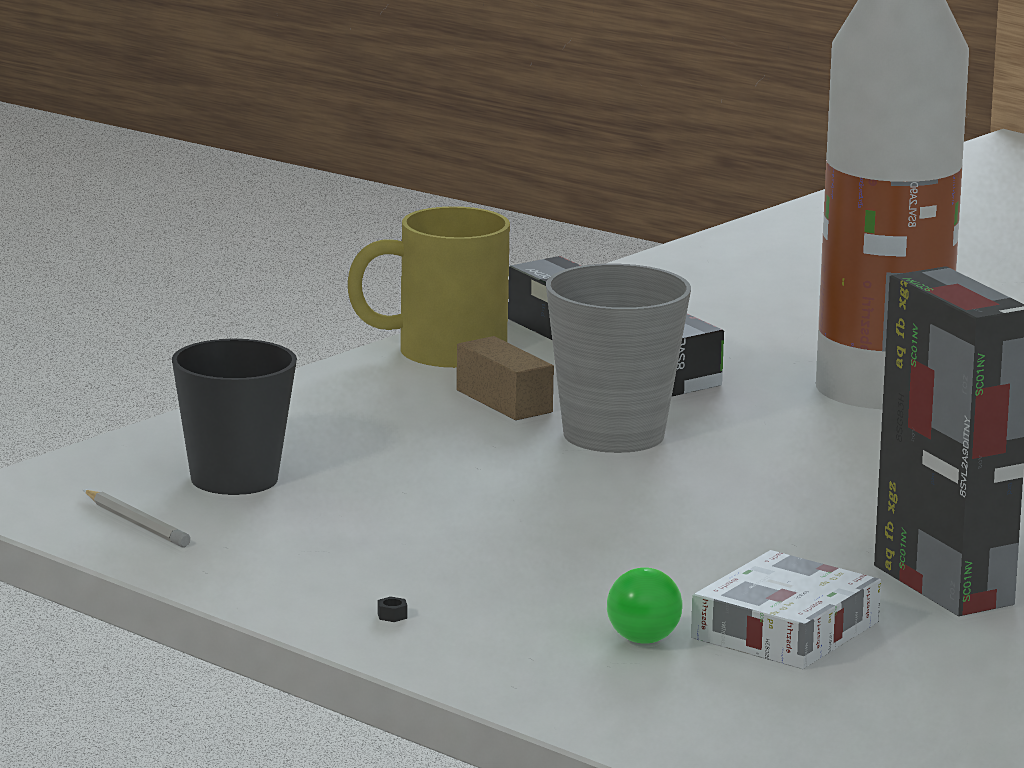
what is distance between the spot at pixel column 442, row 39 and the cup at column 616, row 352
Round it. 3.5 metres
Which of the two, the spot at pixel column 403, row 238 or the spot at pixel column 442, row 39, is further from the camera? the spot at pixel column 442, row 39
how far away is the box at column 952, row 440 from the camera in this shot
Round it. 2.4 metres
